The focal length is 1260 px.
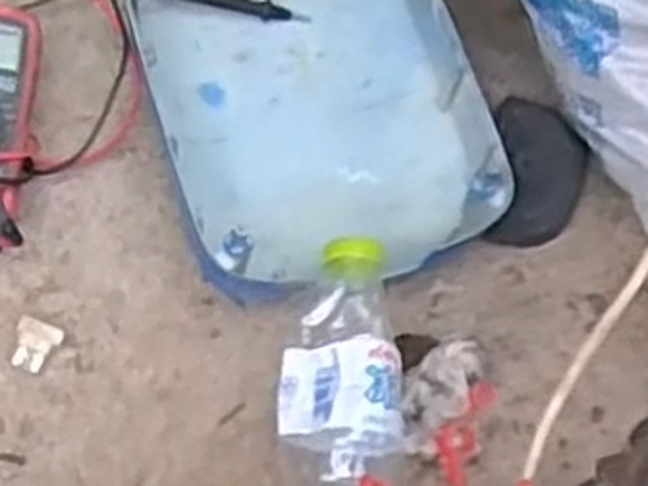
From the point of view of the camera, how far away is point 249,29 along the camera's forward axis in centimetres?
78.9

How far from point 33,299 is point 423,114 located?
25.7 centimetres

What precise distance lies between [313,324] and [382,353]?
0.042 meters

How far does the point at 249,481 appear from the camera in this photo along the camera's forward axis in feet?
2.231

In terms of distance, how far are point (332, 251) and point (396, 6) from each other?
201 mm

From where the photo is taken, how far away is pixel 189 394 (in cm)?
70.1

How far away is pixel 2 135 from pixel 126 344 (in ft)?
0.447

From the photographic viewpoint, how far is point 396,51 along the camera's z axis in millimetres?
794

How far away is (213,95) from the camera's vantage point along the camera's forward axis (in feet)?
2.511

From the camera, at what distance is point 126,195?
0.742 meters

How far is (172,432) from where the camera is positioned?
0.689m

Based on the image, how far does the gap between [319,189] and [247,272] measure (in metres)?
0.092

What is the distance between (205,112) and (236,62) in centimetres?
4.4

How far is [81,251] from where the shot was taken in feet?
2.370

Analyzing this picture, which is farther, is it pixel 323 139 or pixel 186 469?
pixel 323 139

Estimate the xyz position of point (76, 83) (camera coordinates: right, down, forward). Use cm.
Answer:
(-15.1, -9.7, 76.5)

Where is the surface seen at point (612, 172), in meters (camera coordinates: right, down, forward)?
(0.165, -0.040, 0.772)

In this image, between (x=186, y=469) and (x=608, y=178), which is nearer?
(x=186, y=469)

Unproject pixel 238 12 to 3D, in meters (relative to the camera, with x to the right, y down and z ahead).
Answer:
(-0.054, -0.141, 0.788)

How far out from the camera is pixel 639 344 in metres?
0.750
